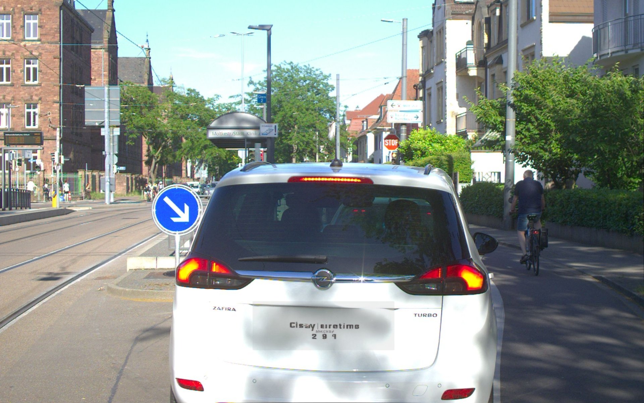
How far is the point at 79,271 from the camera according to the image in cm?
1930

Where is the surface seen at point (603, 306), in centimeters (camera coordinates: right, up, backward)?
(366, -139, -1482)

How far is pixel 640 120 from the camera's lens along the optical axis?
27130 millimetres

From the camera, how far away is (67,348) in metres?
10.5

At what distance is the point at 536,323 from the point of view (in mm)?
13059

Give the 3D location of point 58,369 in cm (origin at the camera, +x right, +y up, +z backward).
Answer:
(-212, -138, -931)

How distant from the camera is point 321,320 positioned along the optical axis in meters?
5.85

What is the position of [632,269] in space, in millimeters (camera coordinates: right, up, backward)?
(5541, -1271, -20405)

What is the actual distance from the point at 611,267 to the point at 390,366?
53.8 ft

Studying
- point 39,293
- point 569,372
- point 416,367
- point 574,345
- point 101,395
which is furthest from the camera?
point 39,293

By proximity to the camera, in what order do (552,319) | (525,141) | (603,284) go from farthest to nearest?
(525,141) > (603,284) > (552,319)

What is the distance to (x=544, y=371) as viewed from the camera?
9.66m

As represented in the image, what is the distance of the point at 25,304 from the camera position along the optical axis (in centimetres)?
1434

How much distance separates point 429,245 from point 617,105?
2418cm

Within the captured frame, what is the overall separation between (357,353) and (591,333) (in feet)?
22.4

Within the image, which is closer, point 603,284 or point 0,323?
point 0,323

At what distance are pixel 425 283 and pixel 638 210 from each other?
19.4 meters

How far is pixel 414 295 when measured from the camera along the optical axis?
582 centimetres

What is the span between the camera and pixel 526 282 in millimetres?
18042

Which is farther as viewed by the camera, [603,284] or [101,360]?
[603,284]

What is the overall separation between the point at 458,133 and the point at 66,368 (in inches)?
2020

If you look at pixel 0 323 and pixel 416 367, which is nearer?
pixel 416 367

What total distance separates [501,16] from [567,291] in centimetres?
4744
